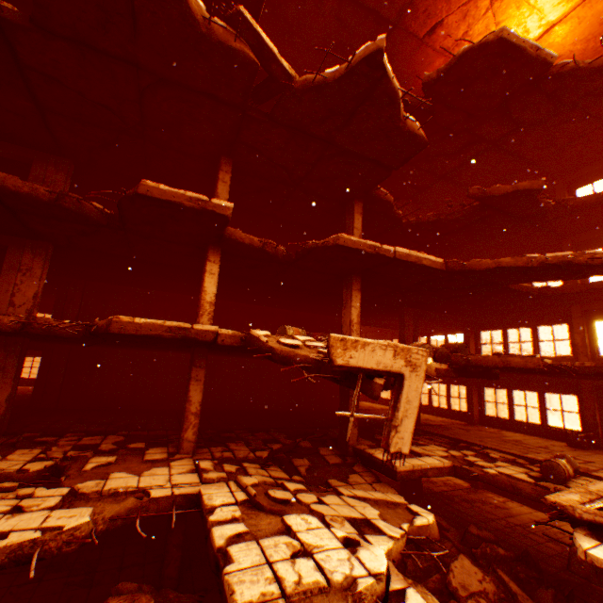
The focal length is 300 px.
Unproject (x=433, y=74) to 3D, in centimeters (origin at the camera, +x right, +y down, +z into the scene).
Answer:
(418, -715, 952)

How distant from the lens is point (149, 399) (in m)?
14.3

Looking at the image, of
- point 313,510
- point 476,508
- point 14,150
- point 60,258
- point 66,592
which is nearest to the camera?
point 313,510

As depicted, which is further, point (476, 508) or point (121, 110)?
point (476, 508)

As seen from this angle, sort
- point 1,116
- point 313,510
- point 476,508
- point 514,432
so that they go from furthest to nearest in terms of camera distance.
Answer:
point 514,432 → point 476,508 → point 1,116 → point 313,510

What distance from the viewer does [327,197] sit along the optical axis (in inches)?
454

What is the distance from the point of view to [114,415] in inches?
473

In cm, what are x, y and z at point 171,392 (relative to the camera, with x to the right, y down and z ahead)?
(-637, 444, 1471)

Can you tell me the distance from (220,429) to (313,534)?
7.34m

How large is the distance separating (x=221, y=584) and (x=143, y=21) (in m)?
9.39

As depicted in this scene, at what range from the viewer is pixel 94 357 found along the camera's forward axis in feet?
44.9

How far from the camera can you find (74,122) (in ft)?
28.1

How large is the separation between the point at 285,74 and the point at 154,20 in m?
2.81

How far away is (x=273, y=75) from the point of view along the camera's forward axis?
7273mm

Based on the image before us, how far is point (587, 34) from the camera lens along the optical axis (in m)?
10.9

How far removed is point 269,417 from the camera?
13.7 m

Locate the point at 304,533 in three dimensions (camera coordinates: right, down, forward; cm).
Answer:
(5, 338, 439)

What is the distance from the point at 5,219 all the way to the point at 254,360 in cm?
1151

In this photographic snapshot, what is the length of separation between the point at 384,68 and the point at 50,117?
905 centimetres

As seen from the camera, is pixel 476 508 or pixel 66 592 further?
pixel 476 508

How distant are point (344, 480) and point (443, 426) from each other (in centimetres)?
861

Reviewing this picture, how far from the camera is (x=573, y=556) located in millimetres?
4480

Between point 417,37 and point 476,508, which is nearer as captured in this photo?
point 417,37
